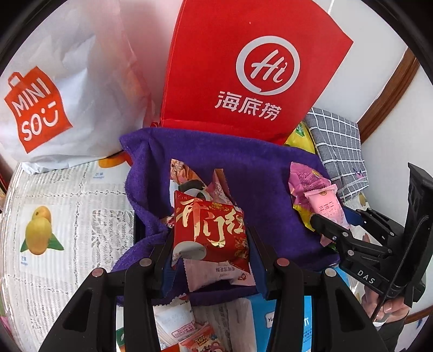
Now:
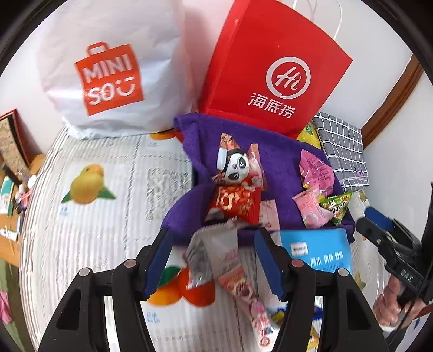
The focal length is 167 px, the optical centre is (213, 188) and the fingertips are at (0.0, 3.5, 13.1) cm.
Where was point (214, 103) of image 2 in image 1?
[169, 112]
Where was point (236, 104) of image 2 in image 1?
[199, 109]
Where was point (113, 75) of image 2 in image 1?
[37, 104]
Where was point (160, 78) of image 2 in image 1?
[81, 96]
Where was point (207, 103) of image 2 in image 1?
[161, 112]
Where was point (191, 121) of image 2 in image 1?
[139, 140]
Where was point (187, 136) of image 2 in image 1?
[134, 162]
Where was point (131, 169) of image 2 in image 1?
[75, 212]
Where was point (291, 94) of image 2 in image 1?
[274, 89]
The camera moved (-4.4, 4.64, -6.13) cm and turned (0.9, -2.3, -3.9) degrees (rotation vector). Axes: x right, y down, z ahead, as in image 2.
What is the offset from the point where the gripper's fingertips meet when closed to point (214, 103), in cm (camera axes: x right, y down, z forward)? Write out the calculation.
Same point in image 1: (169, 112)
Lens distortion: too large to triangulate
Depth by eye ≈ 25.6 cm
Right of the camera ≈ 0.2 cm
Down from the camera ≈ -14.4 cm
From the fingertips = (right, down, depth) − fingertips = (0.2, -14.4, 25.6) − (0.0, 3.5, 13.1) = (0.2, -17.9, 12.5) cm
Would the fingertips close on that exact spot? no
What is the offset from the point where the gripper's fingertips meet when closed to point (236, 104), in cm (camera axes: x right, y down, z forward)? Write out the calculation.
Same point in image 1: (199, 109)
Lens distortion: too large to triangulate
Depth by eye ≈ 26.1 cm
Right of the camera ≈ 4.0 cm
Down from the camera ≈ -14.6 cm
From the fingertips = (right, down, depth) − fingertips = (4.0, -14.6, 26.1) − (0.0, 3.5, 13.1) = (4.0, -18.1, 13.0) cm
Would the fingertips close on that exact spot? no
